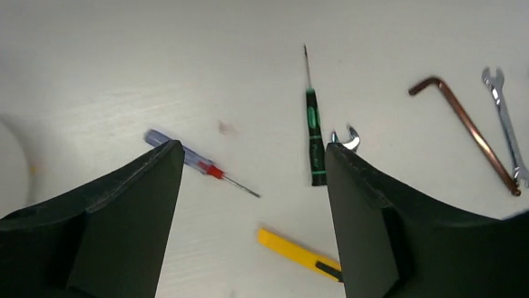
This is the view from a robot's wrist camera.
**If this photo were cropped to just its left half, would most of the hex key at x=434, y=80 survive the crop?**
no

**In photo terms, if a rope tied to the hex key at x=434, y=80 is pulled rightwards, does the hex key at x=434, y=80 move away from the centre or toward the centre?**
away from the centre

